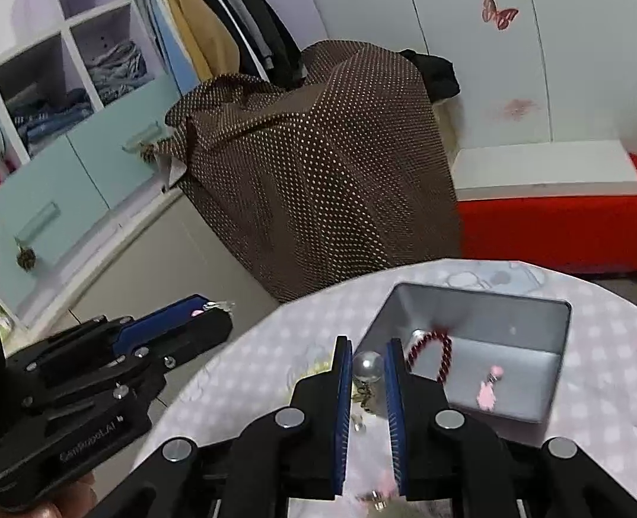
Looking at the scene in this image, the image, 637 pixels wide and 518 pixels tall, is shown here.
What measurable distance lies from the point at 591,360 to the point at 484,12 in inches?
45.06

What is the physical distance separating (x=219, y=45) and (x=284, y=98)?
0.369 meters

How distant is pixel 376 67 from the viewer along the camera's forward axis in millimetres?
797

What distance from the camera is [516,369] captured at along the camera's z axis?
0.252 metres

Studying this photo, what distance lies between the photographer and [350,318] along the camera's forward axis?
15.01 inches

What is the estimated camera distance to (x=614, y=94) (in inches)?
32.31

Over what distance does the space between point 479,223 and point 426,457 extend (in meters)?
1.099

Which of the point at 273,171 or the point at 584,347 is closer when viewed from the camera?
the point at 584,347

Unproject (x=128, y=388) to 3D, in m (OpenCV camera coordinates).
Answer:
(-0.069, 0.045, 0.112)

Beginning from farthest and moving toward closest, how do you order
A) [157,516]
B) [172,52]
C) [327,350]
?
1. [172,52]
2. [327,350]
3. [157,516]

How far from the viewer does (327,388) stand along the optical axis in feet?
0.306

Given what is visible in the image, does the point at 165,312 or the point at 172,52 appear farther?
the point at 172,52

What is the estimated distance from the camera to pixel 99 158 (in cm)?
78.2

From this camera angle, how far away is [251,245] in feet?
3.284

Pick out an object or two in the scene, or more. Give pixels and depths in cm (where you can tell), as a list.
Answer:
- chain [378, 500]
- pearl earring [368, 366]: 12.5 cm
- pink checked cloth [633, 441]: 15.7 cm
- small pink charm [487, 390]: 24.7 cm
- dark red bead bracelet [435, 352]

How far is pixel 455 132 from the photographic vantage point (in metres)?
1.236

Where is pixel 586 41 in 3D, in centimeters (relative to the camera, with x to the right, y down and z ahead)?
(81.8, -70.1, 76.7)

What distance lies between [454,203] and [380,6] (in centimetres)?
73.6
